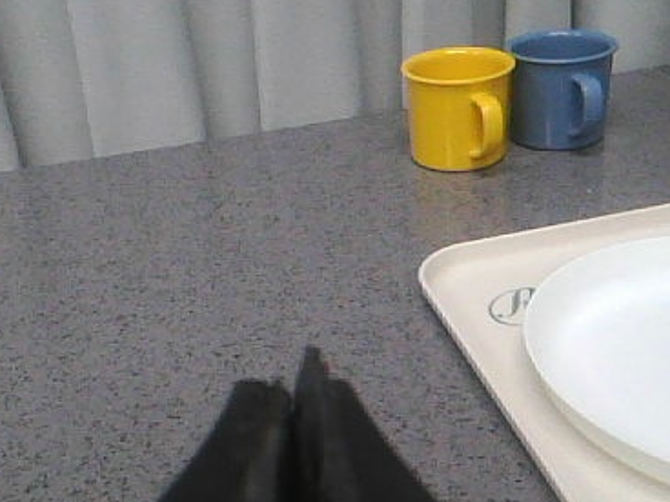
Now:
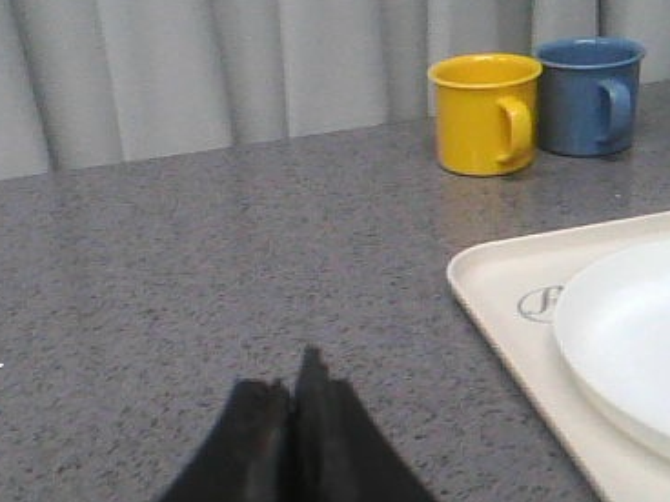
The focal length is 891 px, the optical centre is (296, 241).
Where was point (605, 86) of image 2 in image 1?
[577, 80]
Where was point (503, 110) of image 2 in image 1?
[476, 105]
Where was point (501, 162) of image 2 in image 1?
[473, 158]
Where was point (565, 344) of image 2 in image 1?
[534, 351]
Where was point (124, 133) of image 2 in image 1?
[94, 129]
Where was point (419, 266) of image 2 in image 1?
[391, 267]
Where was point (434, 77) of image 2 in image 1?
[407, 72]
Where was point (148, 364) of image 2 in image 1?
[117, 375]
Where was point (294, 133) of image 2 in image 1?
[266, 127]
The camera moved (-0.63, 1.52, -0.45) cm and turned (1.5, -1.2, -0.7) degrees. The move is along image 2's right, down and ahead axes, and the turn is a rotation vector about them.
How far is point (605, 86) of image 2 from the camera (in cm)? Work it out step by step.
Same point in image 1: (577, 80)
Lens distortion: small
With the camera's turn undone = (577, 80) rotated by (-1.5, 1.2, 0.7) degrees = (598, 107)
Shift in y = 107 - 86 = 21 px
Pixels from centre = 107 - 241 = -134 px
Depth = (focal length * move down - pixels from centre * move ahead) / shift = (891 * 1.52 - (-134) * (-0.45)) / 21 = (1354.32 - 60.3) / 21 = 1294.02 / 21 = 61.6 cm
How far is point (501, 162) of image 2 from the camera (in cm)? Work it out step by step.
Same point in image 1: (473, 158)
Lens distortion: small
With the camera's turn undone = (473, 158) rotated by (-1.5, 1.2, 0.7) degrees = (493, 183)
Shift in y = 183 - 162 = 21 px
Pixels from centre = 183 - 241 = -58 px
Depth = (focal length * move down - pixels from centre * move ahead) / shift = (891 * 1.52 - (-58) * (-0.45)) / 21 = (1354.32 - 26.1) / 21 = 1328.22 / 21 = 63.2 cm
